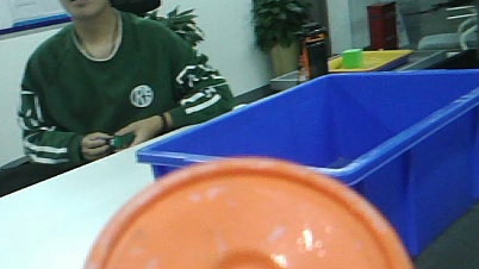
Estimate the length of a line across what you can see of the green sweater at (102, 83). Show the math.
Real span ≈ 56.0 cm
Edge pixels: (18, 113), (195, 52)
Span in the image = √((195 − 18)² + (113 − 52)²) = 187 px
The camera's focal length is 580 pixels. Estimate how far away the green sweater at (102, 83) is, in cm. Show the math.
Distance = focal length × real span / span in the image = 580 × 56.0 / 187 = 173.7 cm
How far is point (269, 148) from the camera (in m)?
0.952
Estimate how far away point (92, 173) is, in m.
1.445
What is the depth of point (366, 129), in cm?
103.4
